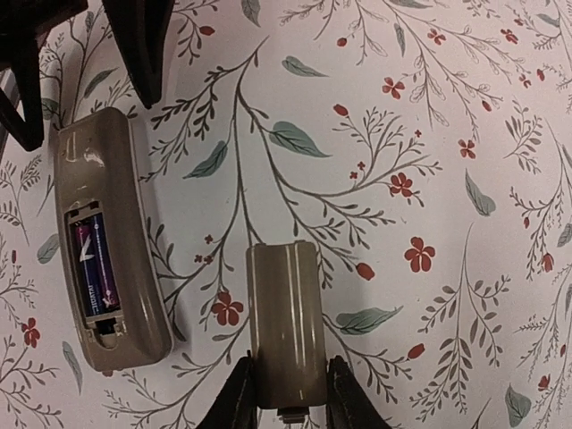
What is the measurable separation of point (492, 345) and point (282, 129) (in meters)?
0.162

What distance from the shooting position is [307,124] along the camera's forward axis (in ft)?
0.496

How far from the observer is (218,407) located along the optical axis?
63mm

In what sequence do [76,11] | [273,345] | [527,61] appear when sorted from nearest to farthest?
[273,345], [76,11], [527,61]

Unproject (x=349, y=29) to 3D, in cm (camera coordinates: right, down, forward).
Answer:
(3.9, -11.4, 16.4)

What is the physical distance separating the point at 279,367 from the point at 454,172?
0.131 meters

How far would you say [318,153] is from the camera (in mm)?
148

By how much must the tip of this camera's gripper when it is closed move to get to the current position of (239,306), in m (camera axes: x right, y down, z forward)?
(-0.023, -0.009, 0.042)

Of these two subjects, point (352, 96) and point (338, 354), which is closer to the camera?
point (338, 354)

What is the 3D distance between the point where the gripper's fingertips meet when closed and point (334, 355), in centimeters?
4.5

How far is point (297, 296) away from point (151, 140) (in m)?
0.115

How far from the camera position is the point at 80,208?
0.121m

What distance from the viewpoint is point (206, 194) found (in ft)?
0.475

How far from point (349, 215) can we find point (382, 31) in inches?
4.83

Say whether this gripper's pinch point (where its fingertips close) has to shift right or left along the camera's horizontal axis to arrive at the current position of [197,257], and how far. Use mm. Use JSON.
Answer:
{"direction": "left", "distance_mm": 44}

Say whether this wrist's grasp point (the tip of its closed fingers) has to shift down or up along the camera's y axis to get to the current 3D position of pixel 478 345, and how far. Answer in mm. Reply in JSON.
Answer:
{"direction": "down", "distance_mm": 18}

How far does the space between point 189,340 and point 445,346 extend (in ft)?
0.417

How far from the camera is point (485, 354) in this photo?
0.420 ft

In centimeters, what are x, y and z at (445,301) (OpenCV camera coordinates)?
(7.9, 4.5, 13.4)

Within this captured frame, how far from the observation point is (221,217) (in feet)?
0.468

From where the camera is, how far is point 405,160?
14.8 centimetres

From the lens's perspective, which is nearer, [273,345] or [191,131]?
[273,345]

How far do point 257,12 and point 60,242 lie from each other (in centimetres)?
17.7

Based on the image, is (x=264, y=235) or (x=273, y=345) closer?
(x=273, y=345)

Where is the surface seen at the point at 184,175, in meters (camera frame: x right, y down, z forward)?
(-0.052, -0.018, 0.147)

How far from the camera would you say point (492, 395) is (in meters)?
0.123

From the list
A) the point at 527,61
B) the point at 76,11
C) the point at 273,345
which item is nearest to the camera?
the point at 273,345
